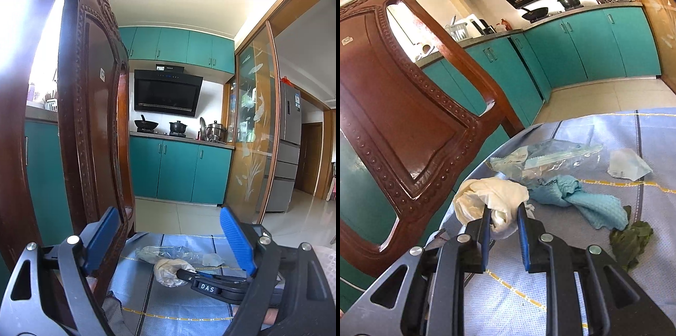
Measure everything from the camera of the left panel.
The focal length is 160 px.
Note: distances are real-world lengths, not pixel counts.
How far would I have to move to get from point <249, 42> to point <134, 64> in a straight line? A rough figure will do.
approximately 1.6 meters

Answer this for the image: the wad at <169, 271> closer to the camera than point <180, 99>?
yes

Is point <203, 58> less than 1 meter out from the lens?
no

